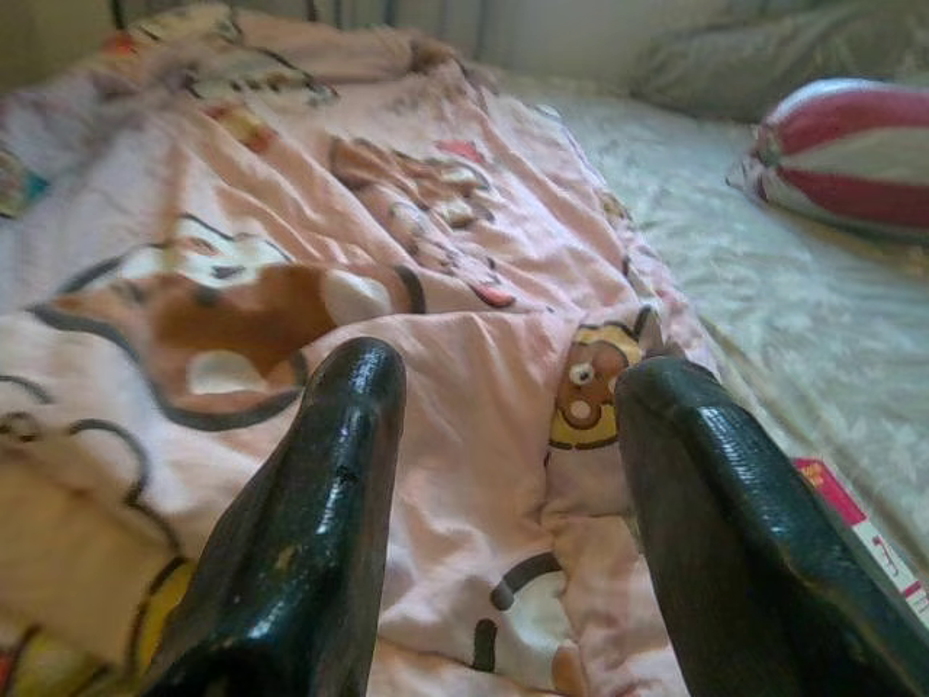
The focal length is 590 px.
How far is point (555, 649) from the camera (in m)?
0.269
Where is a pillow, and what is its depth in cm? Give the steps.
Pixel: (839, 153)
Edge pixels: (832, 223), (853, 80)
Span in the image = sqrt((853 - 832)**2 + (223 - 80)**2) = 145 px
Physical span ~ 21.0 cm
Depth = focal length * physical span / span in the image = 590 * 21.0 / 145 = 85.4 cm
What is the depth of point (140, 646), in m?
0.230
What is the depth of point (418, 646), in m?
0.259
